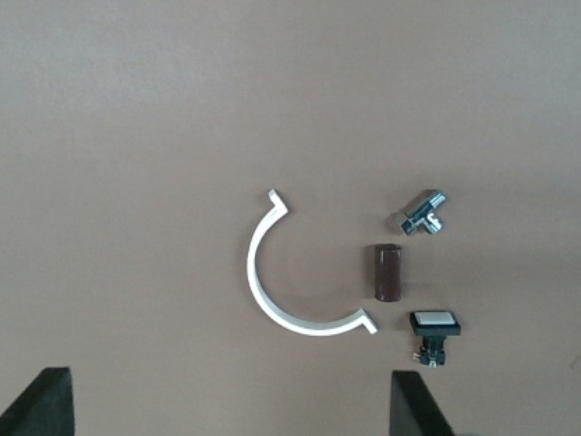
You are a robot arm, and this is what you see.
Looking at this photo, what's the depth of the white-capped switch at (434, 326)? Reply in plain English.
The image puts the white-capped switch at (434, 326) at a depth of 61.9 centimeters.
Say how far the white-capped switch at (434, 326) is from the brown block at (389, 272). Reply in plain English.
Taking depth into account, the white-capped switch at (434, 326) and the brown block at (389, 272) are 8.1 centimeters apart.
depth of the brown block at (389, 272)
Reply in plain English.
The camera sees the brown block at (389, 272) at a depth of 61.0 centimeters.
please estimate depth for the metal fitting at (425, 211)
Reply in plain English.
The image puts the metal fitting at (425, 211) at a depth of 60.4 centimeters.
